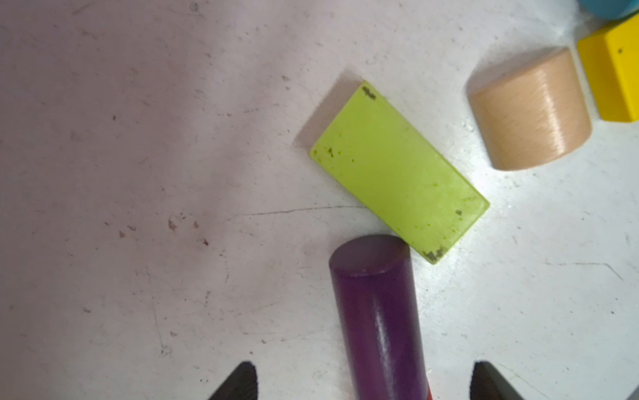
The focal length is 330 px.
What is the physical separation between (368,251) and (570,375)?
0.383ft

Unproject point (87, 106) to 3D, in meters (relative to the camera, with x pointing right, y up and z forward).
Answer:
(-0.081, 0.031, 0.128)

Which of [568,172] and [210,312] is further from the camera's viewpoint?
[210,312]

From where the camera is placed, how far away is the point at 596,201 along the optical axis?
0.12m

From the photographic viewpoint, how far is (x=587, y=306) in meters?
0.13

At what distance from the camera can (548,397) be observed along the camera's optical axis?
0.460 ft

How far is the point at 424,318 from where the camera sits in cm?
13.6

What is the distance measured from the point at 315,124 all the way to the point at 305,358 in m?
0.10

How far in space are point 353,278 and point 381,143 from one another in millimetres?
42

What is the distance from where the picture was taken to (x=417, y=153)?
4.11 inches

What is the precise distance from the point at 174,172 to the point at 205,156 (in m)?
0.01

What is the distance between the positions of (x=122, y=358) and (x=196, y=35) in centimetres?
13.0

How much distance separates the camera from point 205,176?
0.425 feet

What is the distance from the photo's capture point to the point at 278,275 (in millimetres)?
137

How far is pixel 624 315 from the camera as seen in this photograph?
0.13 metres

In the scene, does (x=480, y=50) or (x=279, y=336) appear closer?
(x=480, y=50)

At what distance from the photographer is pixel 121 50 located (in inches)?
4.77

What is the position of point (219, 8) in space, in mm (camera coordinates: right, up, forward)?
(-32, 60, 114)

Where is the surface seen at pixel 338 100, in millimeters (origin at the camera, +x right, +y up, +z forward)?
(8, 33, 117)

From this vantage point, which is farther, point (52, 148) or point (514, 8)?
point (52, 148)

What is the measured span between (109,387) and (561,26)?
9.01 inches
